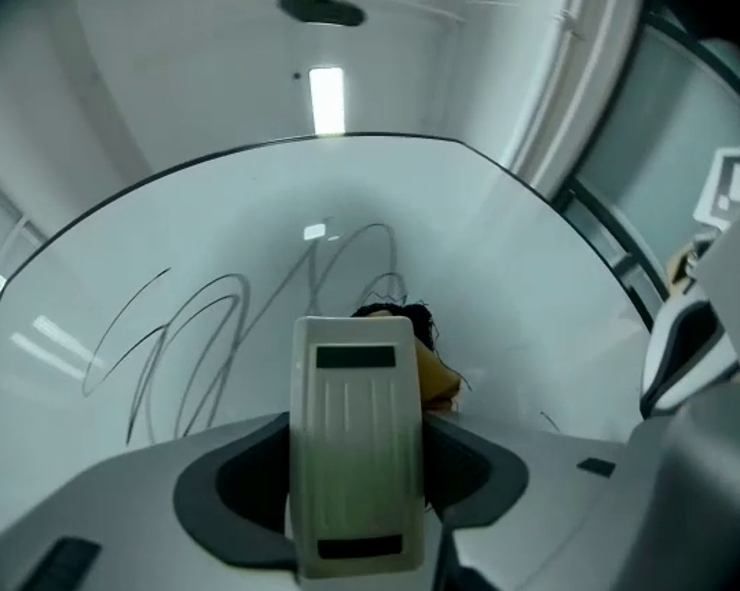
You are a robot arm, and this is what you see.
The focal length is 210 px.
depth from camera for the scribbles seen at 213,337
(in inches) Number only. 4.5
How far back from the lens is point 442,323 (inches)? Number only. 6.1
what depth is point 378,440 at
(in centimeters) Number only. 8.1
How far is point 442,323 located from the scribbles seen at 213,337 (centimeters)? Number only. 16.5
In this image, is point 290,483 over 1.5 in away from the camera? yes
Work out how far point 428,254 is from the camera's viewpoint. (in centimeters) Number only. 20.3
